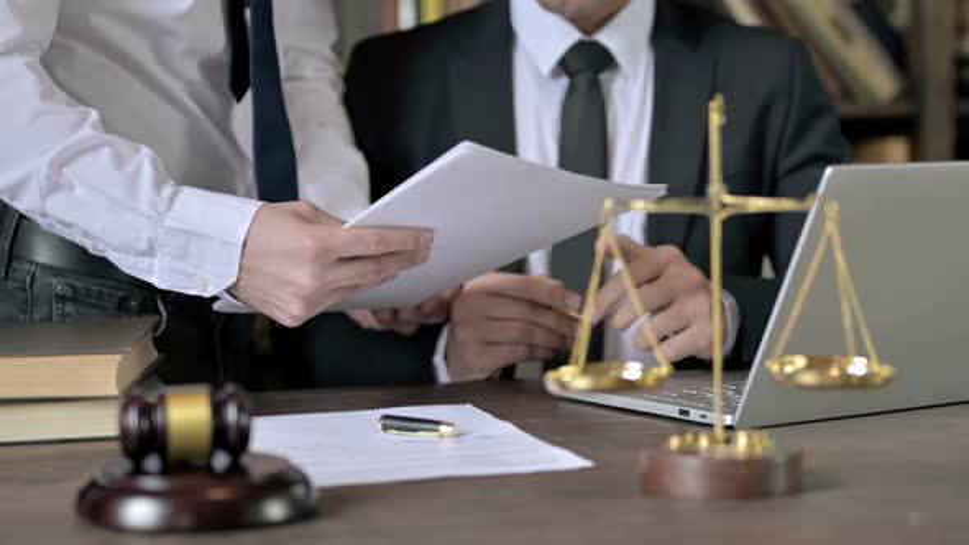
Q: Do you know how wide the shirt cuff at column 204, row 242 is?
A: The width across the shirt cuff at column 204, row 242 works out to 0.06 m.
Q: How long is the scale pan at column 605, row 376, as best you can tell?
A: The length of the scale pan at column 605, row 376 is about 0.07 m.
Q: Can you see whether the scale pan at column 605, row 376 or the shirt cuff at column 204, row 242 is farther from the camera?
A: Of the scale pan at column 605, row 376 and the shirt cuff at column 204, row 242, the more distant from the viewpoint is the shirt cuff.
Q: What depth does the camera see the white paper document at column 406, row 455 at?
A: The depth of the white paper document at column 406, row 455 is 1.42 m.
